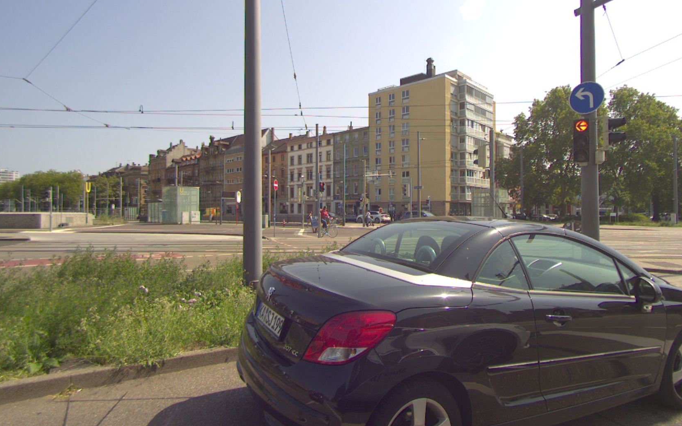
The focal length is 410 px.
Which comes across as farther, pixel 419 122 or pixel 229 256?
pixel 419 122

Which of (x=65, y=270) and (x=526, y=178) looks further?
(x=526, y=178)

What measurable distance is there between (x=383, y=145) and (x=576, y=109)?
65.8m

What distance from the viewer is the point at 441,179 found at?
6525 centimetres

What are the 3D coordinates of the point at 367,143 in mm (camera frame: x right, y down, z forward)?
(5004, -12485, 75281)

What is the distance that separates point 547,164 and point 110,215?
68.4 metres

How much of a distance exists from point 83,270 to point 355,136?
7369cm

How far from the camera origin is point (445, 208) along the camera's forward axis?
216 ft

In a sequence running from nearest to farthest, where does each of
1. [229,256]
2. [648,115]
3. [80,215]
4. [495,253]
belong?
[495,253], [229,256], [80,215], [648,115]

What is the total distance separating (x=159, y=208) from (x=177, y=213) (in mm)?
2089

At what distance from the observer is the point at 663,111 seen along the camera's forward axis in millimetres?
67376

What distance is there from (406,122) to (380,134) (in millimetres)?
5690

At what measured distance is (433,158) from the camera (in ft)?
217

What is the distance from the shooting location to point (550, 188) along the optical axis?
64.7 metres

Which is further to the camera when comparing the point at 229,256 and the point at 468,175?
the point at 468,175

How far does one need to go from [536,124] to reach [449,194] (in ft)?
54.0

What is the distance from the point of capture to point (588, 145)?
26.1ft

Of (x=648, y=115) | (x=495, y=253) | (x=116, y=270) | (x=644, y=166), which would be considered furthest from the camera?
(x=648, y=115)

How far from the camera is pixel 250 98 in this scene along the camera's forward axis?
5.99 metres

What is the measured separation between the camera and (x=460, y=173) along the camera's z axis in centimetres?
6802

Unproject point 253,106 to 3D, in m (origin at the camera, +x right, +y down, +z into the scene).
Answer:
(-1.30, -1.52, 5.97)

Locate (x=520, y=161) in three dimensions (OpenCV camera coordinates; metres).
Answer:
(27.75, -7.72, 62.94)

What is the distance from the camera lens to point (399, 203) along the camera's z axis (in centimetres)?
7076
